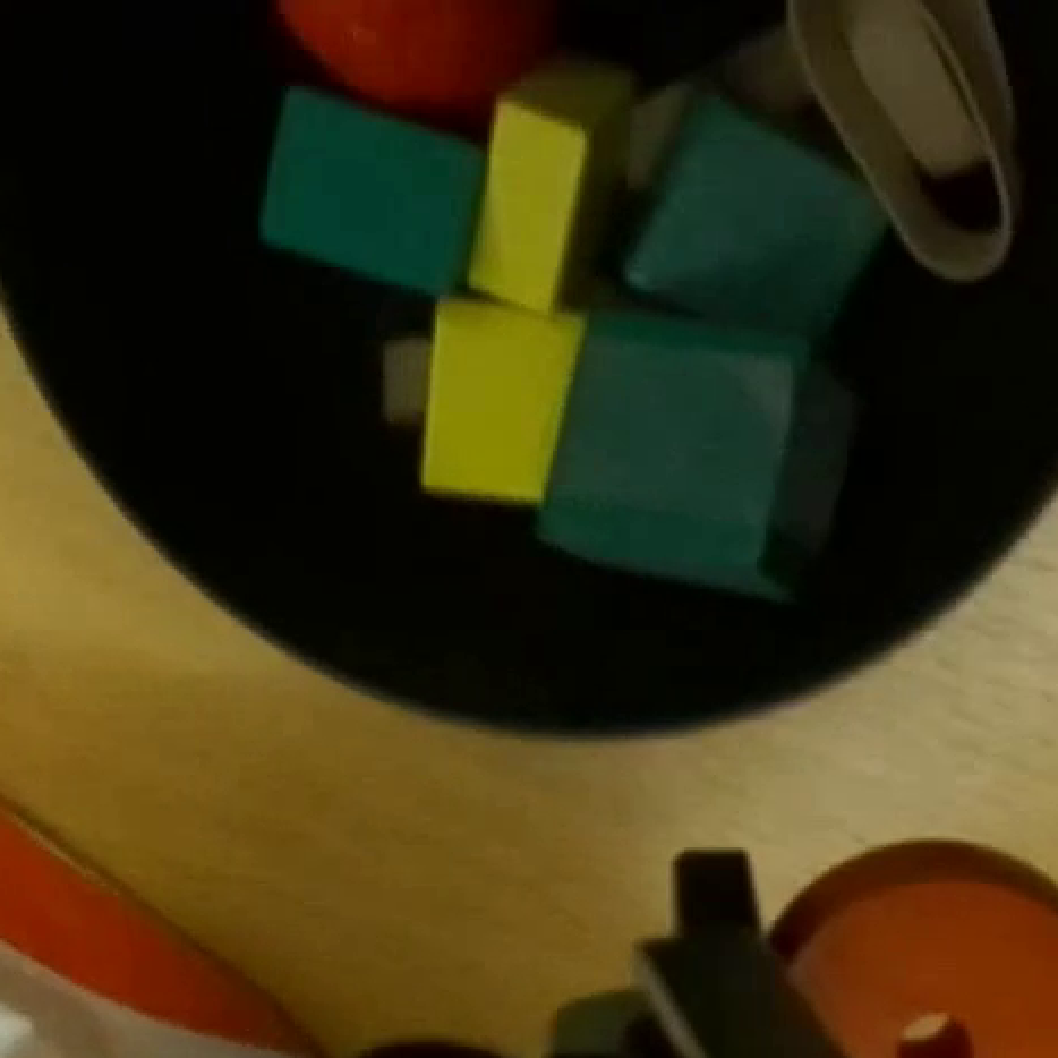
From one end to the other, the yellow-green block located at x=565, y=112 is roughly 4 centimetres.
From the image, the width of the yellow-green block located at x=565, y=112 is estimated at 2 centimetres.
The yellow-green block located at x=565, y=112 lies at roughly 26 centimetres from the camera.
